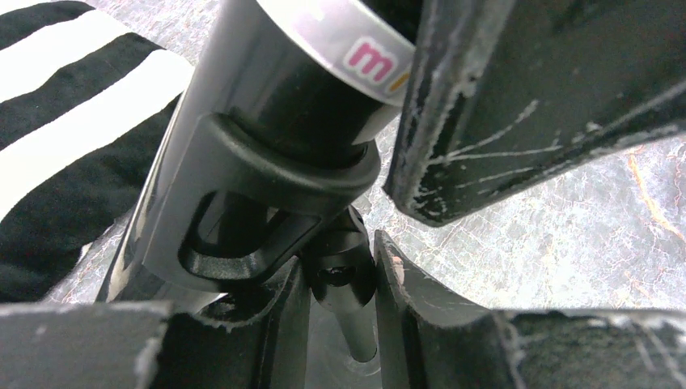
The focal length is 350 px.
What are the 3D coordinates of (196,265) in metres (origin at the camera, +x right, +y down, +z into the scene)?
(-0.034, 0.015, 0.077)

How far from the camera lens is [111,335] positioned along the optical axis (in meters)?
0.033

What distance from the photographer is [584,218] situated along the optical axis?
29.0cm

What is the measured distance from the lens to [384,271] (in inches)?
4.09

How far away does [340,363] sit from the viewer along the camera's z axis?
0.223 m

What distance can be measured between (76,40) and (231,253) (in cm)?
38.5

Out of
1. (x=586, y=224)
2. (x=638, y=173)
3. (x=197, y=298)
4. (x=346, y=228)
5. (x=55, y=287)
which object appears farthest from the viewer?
(x=638, y=173)

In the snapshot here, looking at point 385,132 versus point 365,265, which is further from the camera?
point 385,132

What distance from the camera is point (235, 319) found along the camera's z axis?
0.211ft

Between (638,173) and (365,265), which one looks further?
(638,173)

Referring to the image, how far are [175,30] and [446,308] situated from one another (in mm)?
426

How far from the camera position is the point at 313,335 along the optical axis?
235mm

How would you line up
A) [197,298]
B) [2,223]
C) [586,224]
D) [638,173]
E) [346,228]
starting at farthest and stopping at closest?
[638,173] → [586,224] → [2,223] → [346,228] → [197,298]

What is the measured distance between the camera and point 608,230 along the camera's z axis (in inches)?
11.24

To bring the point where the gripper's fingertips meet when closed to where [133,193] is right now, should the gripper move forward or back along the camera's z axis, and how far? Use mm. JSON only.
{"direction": "forward", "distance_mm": 130}

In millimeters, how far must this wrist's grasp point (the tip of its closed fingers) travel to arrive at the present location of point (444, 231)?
157

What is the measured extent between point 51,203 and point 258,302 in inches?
10.09

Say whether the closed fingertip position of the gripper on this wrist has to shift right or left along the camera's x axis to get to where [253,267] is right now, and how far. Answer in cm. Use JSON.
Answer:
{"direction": "left", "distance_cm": 1.8}

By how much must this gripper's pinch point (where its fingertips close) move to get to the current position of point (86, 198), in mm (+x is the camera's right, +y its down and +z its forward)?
(-192, -17, 107)

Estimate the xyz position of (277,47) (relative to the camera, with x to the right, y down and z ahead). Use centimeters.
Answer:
(-1.0, -2.1, 4.9)

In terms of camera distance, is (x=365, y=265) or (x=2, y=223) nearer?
(x=365, y=265)

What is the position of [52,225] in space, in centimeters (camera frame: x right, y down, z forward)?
(-21.0, 2.1, 24.6)

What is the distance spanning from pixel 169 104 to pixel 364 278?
26.8 cm

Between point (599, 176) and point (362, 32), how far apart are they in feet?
1.127

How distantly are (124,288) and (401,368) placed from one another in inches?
3.13

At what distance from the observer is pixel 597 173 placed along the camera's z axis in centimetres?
30.9

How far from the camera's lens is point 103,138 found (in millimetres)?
277
